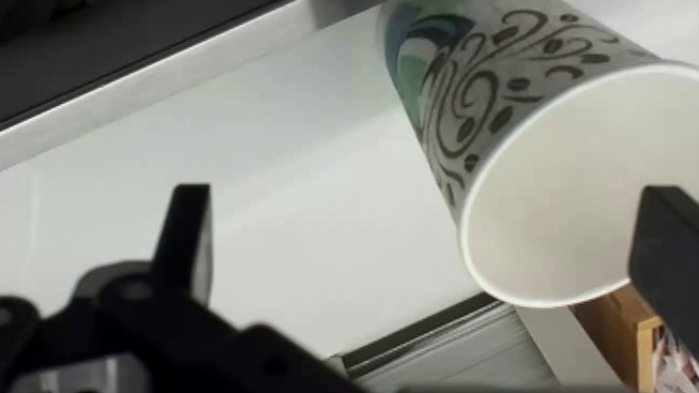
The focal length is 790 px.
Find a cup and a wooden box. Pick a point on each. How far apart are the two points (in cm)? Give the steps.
Cup: pixel (512, 87), depth ≈ 23.1 cm
Wooden box: pixel (622, 326), depth ≈ 37.2 cm
Offset in the image plane ≈ 14.2 cm
Depth offset = 37.2 − 23.1 = 14.1 cm
Total distance = √(offset in the image plane² + depth offset²) = √(14.2² + 14.1²) = 20.0 cm
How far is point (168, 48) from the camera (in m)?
0.309
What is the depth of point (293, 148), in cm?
34.3
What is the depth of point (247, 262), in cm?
37.3
